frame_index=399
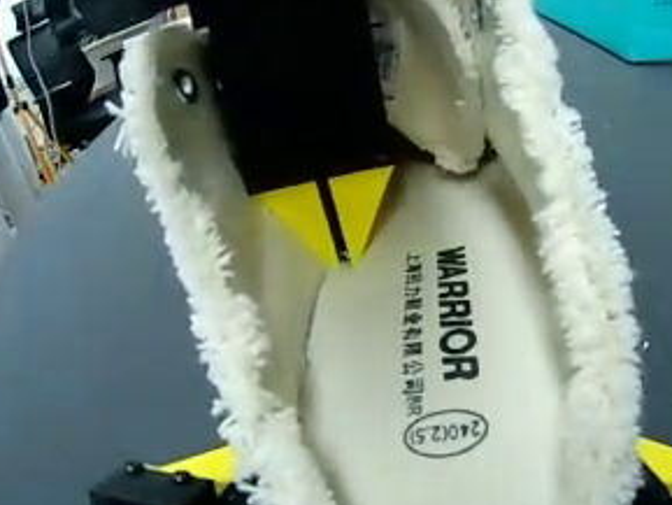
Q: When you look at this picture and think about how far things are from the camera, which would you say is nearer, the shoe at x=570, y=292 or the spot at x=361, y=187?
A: the shoe at x=570, y=292
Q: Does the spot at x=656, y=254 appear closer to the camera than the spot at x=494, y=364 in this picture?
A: no
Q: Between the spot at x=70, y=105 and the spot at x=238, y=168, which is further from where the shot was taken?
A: the spot at x=70, y=105
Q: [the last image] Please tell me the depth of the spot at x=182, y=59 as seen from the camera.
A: about 11.7 centimetres
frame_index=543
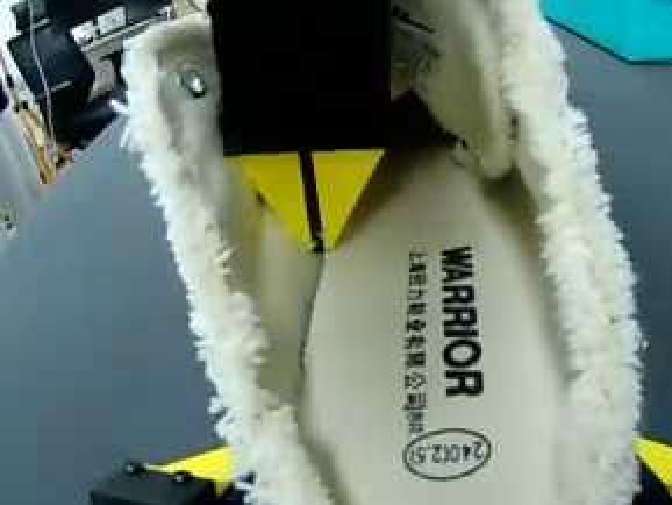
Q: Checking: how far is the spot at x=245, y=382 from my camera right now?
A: about 8.1 centimetres
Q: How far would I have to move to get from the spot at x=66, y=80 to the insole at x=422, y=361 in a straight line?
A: about 250.3 centimetres
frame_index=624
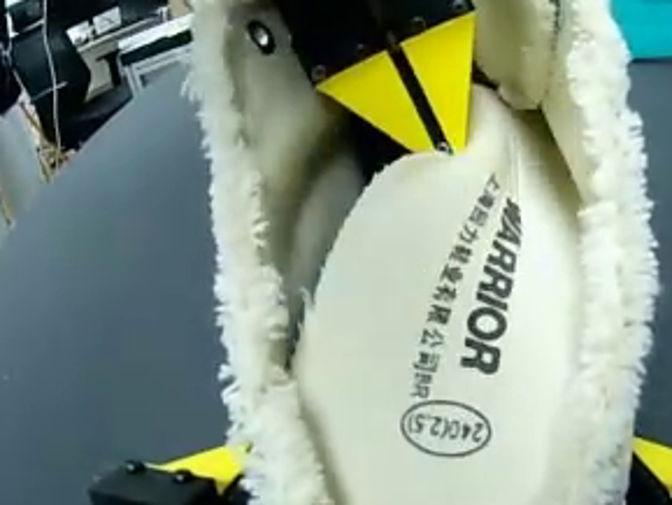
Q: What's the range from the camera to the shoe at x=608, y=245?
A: about 7.3 centimetres
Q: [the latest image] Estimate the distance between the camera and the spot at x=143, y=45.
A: about 121.8 centimetres
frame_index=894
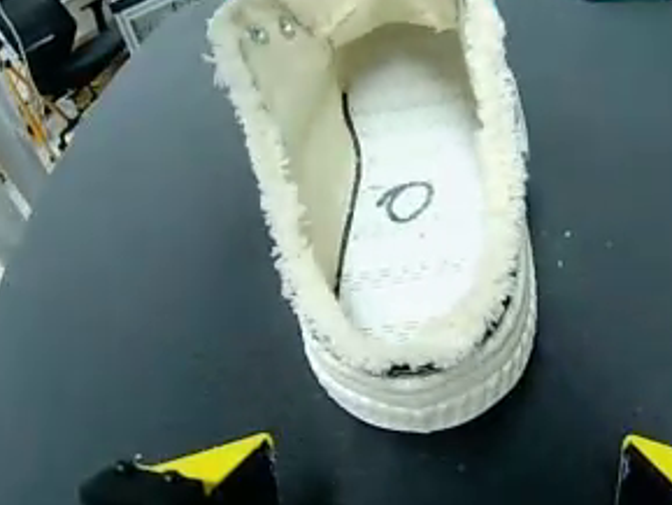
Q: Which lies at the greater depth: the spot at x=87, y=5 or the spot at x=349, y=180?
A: the spot at x=87, y=5
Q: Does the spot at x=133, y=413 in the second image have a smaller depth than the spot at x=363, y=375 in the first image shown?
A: no
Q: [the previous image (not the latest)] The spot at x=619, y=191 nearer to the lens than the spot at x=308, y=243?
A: yes
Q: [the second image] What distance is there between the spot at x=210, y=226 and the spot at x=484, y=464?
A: about 7.0 centimetres
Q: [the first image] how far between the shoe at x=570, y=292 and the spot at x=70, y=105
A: about 256.2 centimetres
